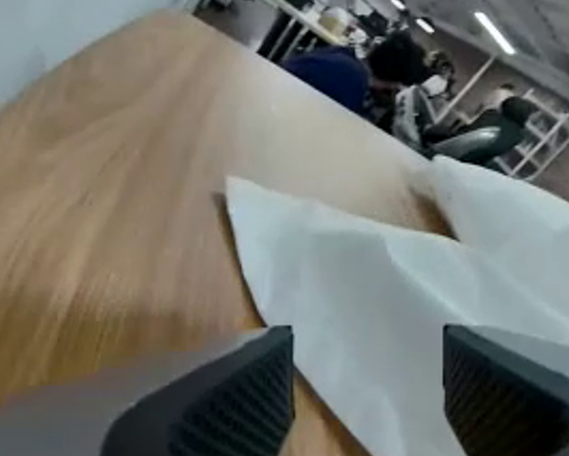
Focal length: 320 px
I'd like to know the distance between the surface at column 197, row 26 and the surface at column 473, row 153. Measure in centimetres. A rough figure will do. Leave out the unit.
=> 154
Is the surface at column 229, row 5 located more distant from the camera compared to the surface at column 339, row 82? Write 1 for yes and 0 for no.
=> 1
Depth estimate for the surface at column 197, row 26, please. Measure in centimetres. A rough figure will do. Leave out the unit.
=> 49
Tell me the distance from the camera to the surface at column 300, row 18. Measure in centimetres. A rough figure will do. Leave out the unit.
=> 146
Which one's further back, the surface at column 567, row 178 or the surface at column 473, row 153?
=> surface at column 567, row 178
